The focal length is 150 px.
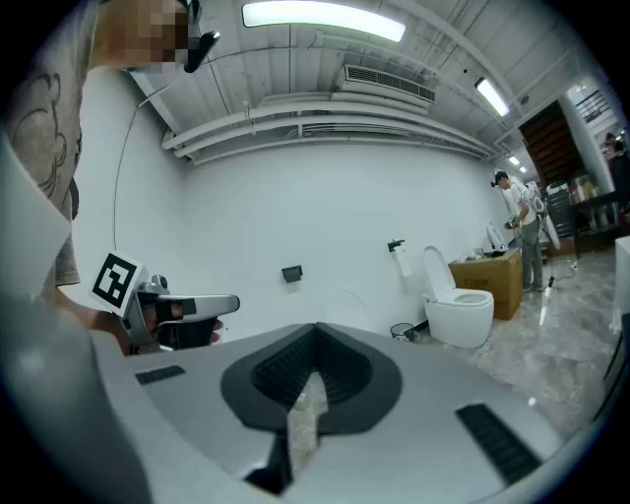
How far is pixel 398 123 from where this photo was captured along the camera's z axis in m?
1.371

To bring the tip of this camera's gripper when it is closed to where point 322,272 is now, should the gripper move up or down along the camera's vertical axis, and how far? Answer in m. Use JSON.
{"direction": "down", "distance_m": 0.151}

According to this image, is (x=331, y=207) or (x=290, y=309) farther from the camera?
(x=331, y=207)

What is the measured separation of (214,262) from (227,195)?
2.364 ft

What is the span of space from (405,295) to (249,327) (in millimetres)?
1634

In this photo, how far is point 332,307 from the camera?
3.593 feet

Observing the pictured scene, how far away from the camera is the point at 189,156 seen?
123.8 centimetres

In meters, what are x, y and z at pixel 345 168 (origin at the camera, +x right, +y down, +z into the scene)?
(0.356, -0.948, 1.576)

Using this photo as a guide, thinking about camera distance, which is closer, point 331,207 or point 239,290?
point 239,290

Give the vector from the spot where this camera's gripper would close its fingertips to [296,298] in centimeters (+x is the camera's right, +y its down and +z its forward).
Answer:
(-15.5, 39.6, 123.7)

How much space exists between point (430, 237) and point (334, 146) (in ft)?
5.417

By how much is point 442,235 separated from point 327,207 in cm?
157.7

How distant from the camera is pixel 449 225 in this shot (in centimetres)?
163.5

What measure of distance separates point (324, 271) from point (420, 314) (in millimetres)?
1261

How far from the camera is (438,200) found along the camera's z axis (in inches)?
65.86

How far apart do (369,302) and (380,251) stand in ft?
1.766

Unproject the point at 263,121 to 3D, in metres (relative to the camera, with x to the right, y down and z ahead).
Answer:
(-0.527, -1.340, 1.210)

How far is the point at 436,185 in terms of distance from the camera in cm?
171.0

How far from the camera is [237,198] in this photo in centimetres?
141.9

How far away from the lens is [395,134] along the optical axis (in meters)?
1.661

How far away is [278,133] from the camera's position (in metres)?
1.520

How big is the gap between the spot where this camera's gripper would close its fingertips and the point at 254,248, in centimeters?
138.5

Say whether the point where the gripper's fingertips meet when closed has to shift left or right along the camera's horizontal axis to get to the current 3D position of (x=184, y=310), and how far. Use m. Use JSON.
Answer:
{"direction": "left", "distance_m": 0.141}

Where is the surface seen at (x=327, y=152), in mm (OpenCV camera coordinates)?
(157, -1182, 1588)
